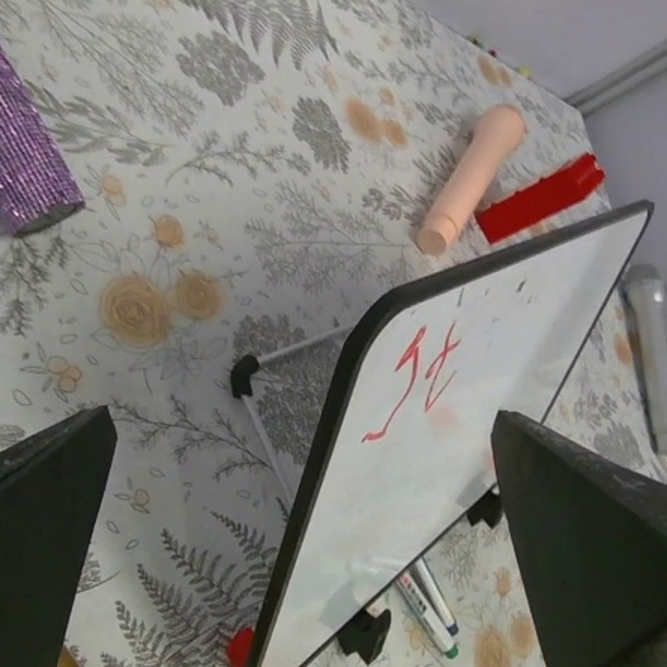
Operator: Which horizontal direction in the frame should the gripper slide to get away from the whiteboard at 461,347?
Robot: left
Operator: Based on the image, should the gripper go right or left to steer clear of the white marker at 413,595?
Robot: left
Operator: The white marker at 413,595 is fixed in place. Closer to the camera or farther from it: which way does the whiteboard at 461,347 have to go to reach it?
Robot: farther
Operator: Image-space vertical direction needed to move the white marker at 413,595 onto the whiteboard at 461,347: up or down?
Robot: up
